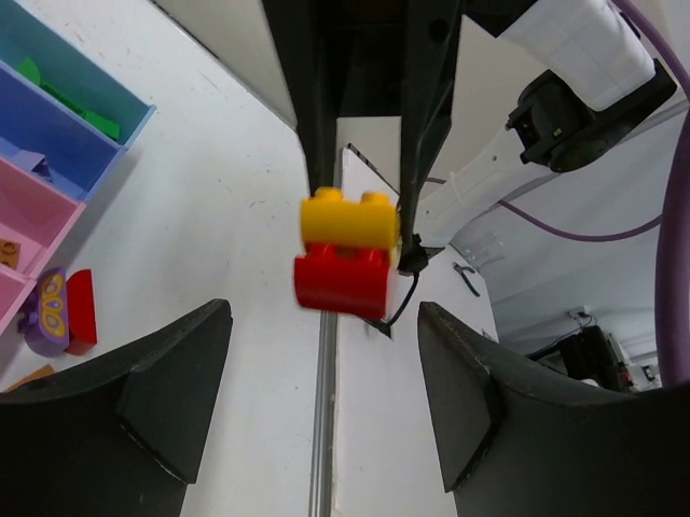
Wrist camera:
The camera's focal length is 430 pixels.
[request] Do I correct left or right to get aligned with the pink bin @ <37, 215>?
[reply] Left
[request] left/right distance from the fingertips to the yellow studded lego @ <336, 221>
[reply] 5 mm right
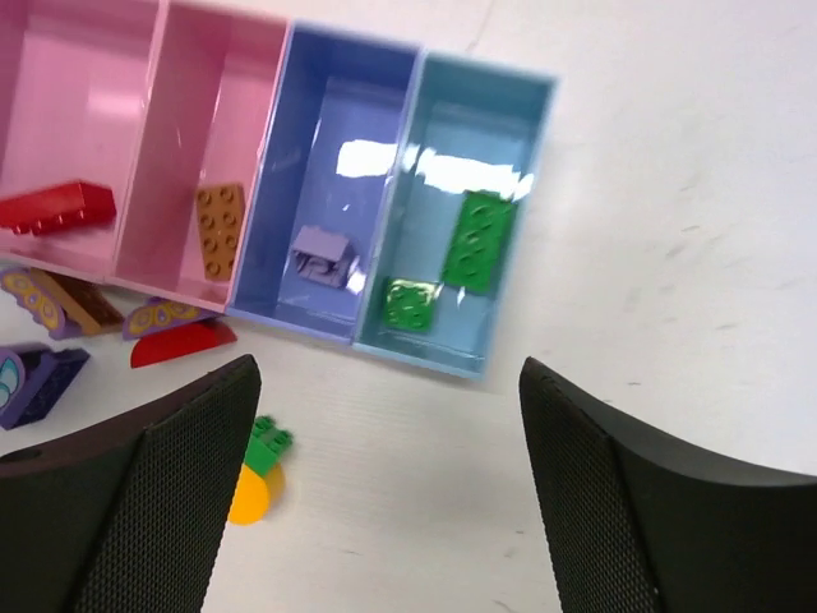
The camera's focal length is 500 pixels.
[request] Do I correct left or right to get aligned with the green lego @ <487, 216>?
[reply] Right
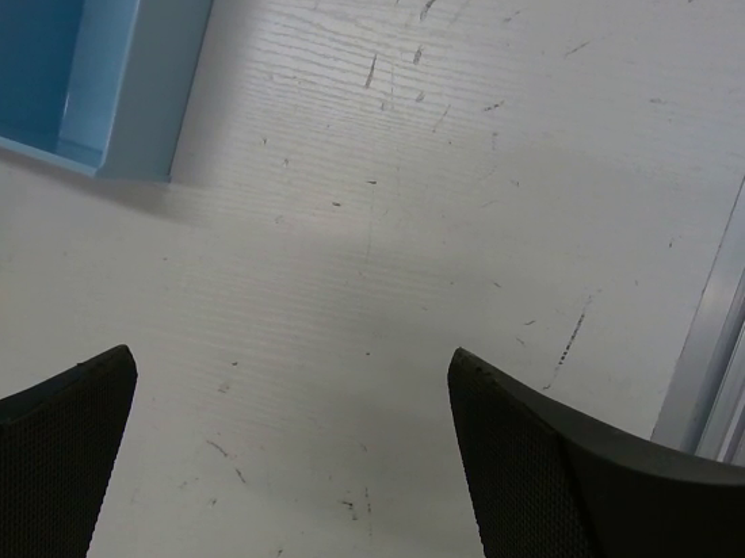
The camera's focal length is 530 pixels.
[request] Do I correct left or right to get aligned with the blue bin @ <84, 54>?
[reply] Left
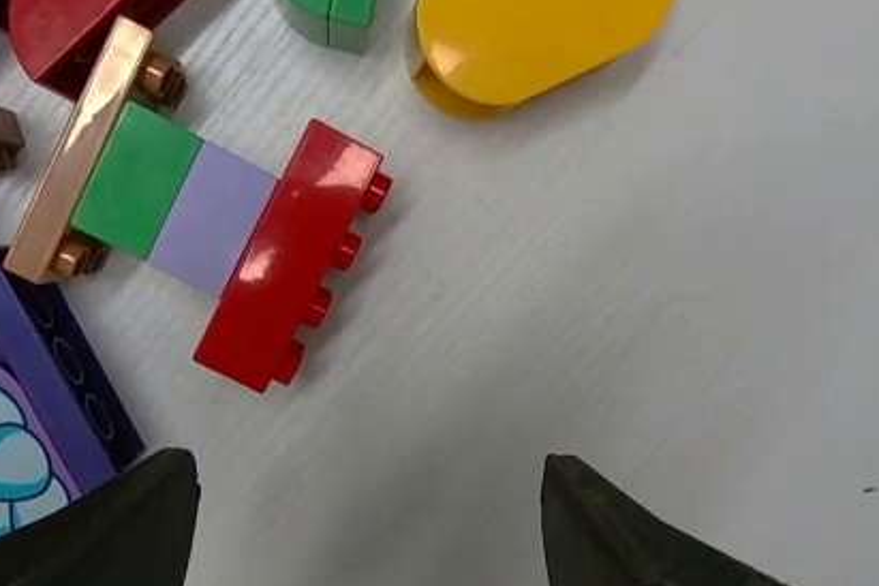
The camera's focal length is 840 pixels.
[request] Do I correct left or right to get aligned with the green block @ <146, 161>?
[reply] Left
